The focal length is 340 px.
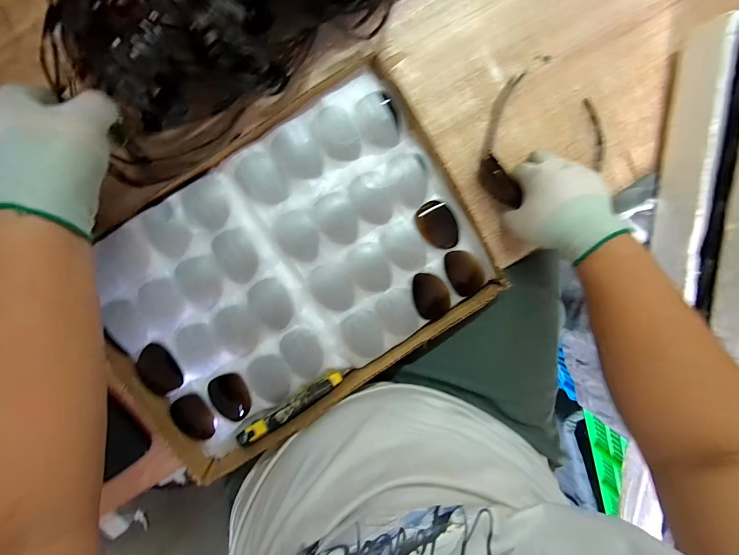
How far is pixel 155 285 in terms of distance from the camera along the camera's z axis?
0.39 meters

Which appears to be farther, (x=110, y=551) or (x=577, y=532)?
(x=110, y=551)

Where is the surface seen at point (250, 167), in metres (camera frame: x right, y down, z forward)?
(-0.135, -0.124, 0.383)

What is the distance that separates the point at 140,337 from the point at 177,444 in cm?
13.0

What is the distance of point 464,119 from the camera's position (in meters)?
0.42

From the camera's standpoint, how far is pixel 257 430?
1.283 feet

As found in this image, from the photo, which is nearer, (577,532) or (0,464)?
(0,464)

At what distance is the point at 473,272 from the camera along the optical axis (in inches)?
17.37

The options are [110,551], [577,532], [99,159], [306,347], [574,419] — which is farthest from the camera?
[574,419]

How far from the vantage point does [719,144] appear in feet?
1.25

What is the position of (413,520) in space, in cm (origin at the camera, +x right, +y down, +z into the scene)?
(3.2, 17.6, 24.6)

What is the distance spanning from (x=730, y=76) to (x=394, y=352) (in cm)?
48.4

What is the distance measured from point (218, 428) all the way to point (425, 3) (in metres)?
0.57

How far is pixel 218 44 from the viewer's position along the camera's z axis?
1.127 feet

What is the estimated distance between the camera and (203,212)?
38.4 cm

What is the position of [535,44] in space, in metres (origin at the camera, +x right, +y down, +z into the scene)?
(0.207, -0.290, 0.423)

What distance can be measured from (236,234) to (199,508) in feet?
2.46

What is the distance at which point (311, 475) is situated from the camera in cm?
33.4

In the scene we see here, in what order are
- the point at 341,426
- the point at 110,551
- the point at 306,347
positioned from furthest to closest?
the point at 110,551, the point at 306,347, the point at 341,426

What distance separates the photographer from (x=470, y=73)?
0.42 metres

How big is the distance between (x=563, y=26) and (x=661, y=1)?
5.33 inches

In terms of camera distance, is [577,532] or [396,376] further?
[396,376]

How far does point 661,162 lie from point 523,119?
19.2 centimetres
